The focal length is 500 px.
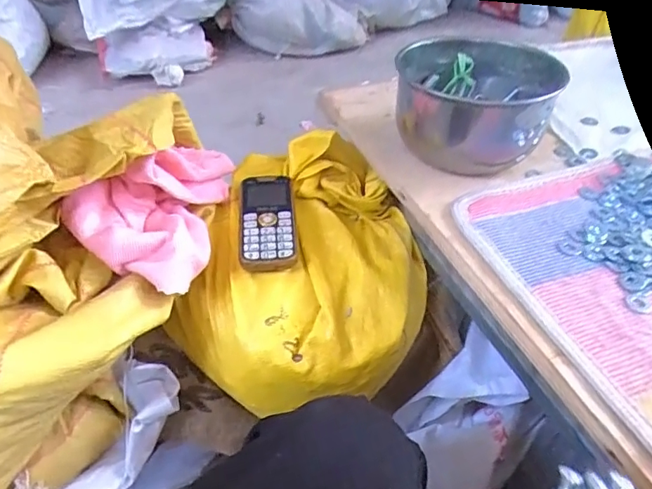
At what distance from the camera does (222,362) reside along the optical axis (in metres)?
0.48

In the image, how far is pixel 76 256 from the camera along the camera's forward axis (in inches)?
18.29

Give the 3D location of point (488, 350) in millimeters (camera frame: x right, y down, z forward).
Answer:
(176, 115, 541)

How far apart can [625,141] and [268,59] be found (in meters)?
2.20

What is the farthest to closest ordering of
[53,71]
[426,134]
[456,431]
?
[53,71]
[456,431]
[426,134]

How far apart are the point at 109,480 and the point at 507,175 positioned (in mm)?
508

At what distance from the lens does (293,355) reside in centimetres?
46.5

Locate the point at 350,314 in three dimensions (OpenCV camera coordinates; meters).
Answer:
(0.025, 0.069, 0.491)

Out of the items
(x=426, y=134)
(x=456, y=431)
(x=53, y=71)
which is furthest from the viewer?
(x=53, y=71)

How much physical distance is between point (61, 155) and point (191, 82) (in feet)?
6.44

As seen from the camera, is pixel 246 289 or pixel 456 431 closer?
pixel 246 289

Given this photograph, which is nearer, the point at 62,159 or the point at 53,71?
the point at 62,159

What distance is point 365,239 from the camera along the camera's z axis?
0.57m

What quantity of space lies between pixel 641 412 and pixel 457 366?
0.24 m

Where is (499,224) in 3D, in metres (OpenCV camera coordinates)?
(0.160, -0.018, 0.460)

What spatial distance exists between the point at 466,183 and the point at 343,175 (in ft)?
0.50

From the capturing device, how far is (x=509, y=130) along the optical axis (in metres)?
0.51

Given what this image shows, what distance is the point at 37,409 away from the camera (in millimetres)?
394

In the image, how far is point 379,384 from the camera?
518 mm

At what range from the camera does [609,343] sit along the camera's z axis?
0.36 m

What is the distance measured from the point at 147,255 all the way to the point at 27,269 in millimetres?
97

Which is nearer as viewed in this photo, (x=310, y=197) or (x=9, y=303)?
(x=9, y=303)

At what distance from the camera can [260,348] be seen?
46.5cm
